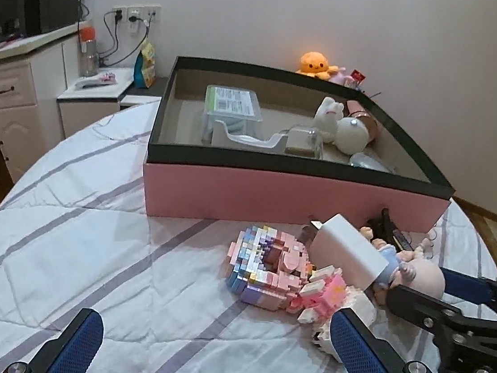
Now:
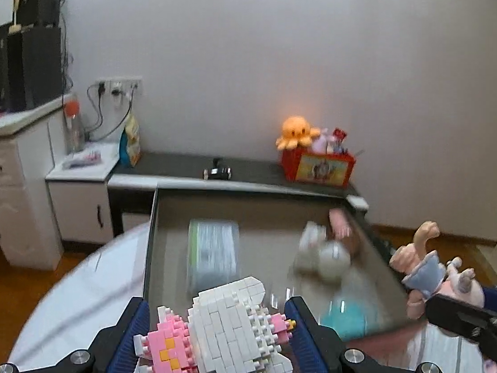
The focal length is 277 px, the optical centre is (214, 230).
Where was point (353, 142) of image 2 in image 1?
[371, 86]
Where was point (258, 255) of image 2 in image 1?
[275, 125]
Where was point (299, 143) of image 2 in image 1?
[317, 76]
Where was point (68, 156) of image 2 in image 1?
[82, 78]
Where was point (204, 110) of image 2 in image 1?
[222, 39]
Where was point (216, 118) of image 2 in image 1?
[234, 48]
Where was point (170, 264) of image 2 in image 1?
[185, 120]
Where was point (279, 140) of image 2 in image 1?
hidden
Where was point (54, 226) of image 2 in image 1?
hidden
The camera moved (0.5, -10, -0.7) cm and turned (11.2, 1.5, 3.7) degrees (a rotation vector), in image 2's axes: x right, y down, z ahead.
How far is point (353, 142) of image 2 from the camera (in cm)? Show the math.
Match in image 1: (371, 86)
Lens distortion: too large to triangulate
Estimated depth ≈ 133.5 cm
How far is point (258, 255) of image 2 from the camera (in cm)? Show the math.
Match in image 1: (275, 125)
Lens distortion: too large to triangulate
Estimated depth ≈ 34.1 cm
